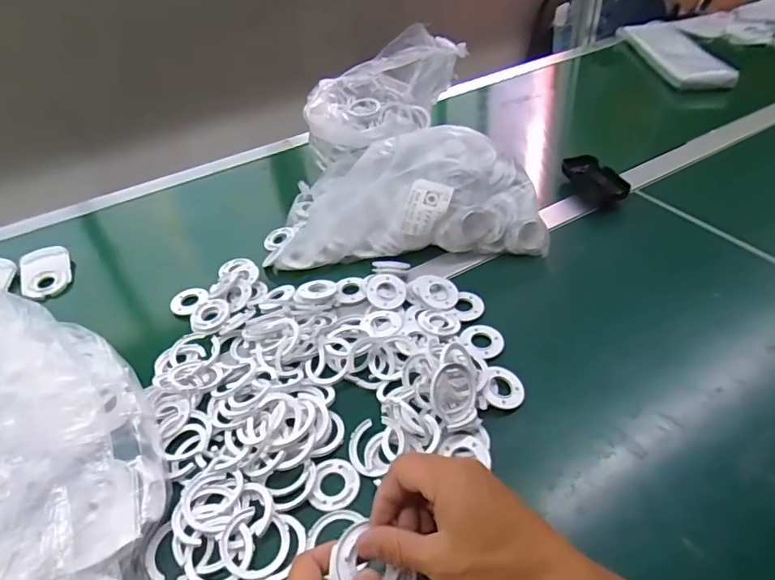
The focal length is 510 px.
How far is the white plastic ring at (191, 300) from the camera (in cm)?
61.2
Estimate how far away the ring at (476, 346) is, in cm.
53.6
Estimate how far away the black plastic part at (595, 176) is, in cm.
72.4
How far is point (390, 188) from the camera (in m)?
0.594
